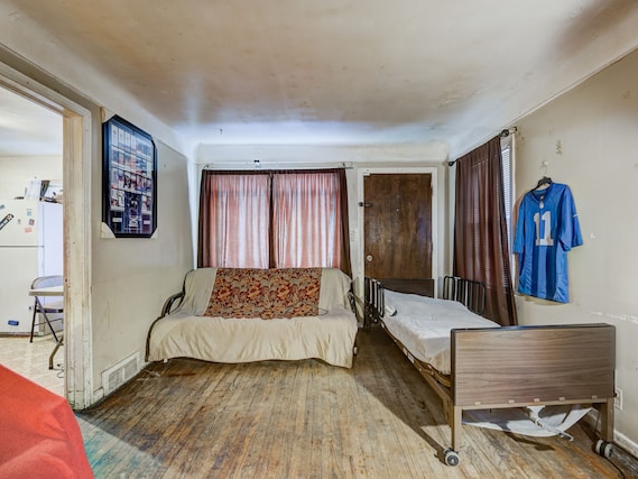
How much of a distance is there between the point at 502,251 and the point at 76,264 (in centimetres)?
340

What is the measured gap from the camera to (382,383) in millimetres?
2612

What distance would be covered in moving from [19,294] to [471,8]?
5.40m

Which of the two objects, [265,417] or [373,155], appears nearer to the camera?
[265,417]

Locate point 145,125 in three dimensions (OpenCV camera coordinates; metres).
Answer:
(-1.66, -1.09, 2.93)

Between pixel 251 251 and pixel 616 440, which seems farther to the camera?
pixel 251 251

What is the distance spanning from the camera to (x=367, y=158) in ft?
13.2

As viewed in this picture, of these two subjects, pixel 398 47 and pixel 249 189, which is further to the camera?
pixel 249 189

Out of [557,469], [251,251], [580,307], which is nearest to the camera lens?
[557,469]

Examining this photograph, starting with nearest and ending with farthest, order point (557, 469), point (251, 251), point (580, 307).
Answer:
point (557, 469), point (580, 307), point (251, 251)

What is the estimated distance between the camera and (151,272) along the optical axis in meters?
3.03

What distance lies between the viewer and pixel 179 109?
2882 mm

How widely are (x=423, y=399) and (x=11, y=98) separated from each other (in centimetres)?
409

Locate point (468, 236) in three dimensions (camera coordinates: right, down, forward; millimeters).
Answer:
(1647, -38, 3351)

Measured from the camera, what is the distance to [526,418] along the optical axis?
1.94 meters

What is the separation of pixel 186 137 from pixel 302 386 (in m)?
3.09

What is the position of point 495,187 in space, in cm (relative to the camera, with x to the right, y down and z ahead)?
(165, -48, 284)

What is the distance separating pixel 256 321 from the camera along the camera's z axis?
3.01 meters

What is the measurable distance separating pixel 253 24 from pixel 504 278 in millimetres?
2699

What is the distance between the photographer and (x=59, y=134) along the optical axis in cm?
349

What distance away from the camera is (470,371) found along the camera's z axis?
5.37 ft

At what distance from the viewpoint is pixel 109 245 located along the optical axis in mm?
2433

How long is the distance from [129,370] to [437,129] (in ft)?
12.7
